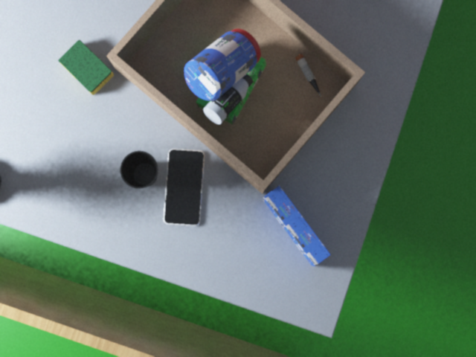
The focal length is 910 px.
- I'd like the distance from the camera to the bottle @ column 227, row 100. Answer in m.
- It's about 1.74 m away.
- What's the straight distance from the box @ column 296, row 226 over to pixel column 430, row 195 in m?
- Roughly 0.89 m in a straight line.
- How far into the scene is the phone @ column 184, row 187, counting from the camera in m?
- Roughly 1.85 m from the viewpoint.
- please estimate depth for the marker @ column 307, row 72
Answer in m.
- It's roughly 1.86 m from the lens.
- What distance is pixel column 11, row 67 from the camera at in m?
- Depth: 1.88 m.
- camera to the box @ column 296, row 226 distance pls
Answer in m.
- Close to 1.76 m.
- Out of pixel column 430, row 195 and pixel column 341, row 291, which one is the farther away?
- Farther: pixel column 430, row 195
